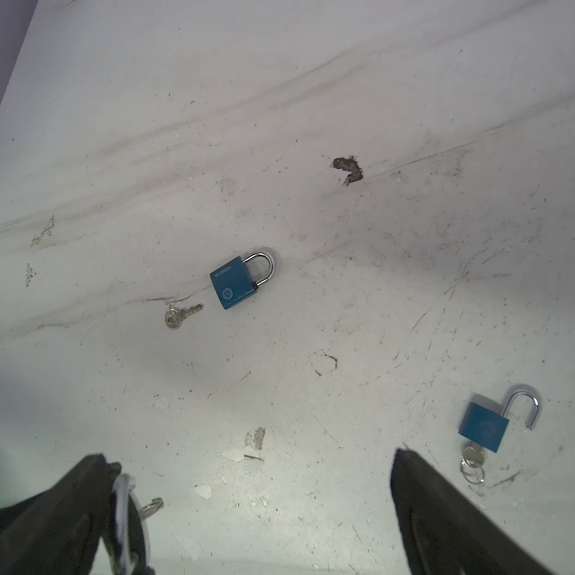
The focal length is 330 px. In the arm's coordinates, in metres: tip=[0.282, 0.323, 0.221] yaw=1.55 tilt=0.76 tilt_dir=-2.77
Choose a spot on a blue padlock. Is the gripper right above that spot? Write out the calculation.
Blue padlock: pixel (234, 284)
Where the gripper would land: (322, 397)
Offset right in the image ≈ -0.075 m
Offset up in the image ≈ 0.094 m
Image right, in the arm's axes = (cos(yaw), sin(yaw)) = (cos(1.55), sin(1.55)) = (0.021, 1.000)
Image up, in the arm's axes = (-sin(yaw), cos(yaw)) = (-1.000, 0.021)
Move = offset right × image right + offset up × image up = -0.075 × (0.021, 1.000) + 0.094 × (-1.000, 0.021) = (-0.096, -0.073) m
Target = tip + move = (0.282, 0.323) + (-0.096, -0.073) = (0.186, 0.250) m
Distance to move = √((-0.096)² + (-0.073)²) = 0.121 m
Lined up (within 0.02 m)? 0.121 ≥ 0.02, so no
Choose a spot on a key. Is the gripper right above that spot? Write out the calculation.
Key: pixel (175, 314)
Where the gripper would land: (322, 397)
Offset right in the image ≈ -0.145 m
Offset up in the image ≈ 0.073 m
Image right, in the arm's axes = (cos(yaw), sin(yaw)) = (cos(1.55), sin(1.55)) = (0.021, 1.000)
Image up, in the arm's axes = (-sin(yaw), cos(yaw)) = (-1.000, 0.021)
Move = offset right × image right + offset up × image up = -0.145 × (0.021, 1.000) + 0.073 × (-1.000, 0.021) = (-0.076, -0.143) m
Target = tip + move = (0.282, 0.323) + (-0.076, -0.143) = (0.206, 0.180) m
Distance to move = √((-0.076)² + (-0.143)²) = 0.162 m
Lined up (within 0.02 m)? 0.162 ≥ 0.02, so no
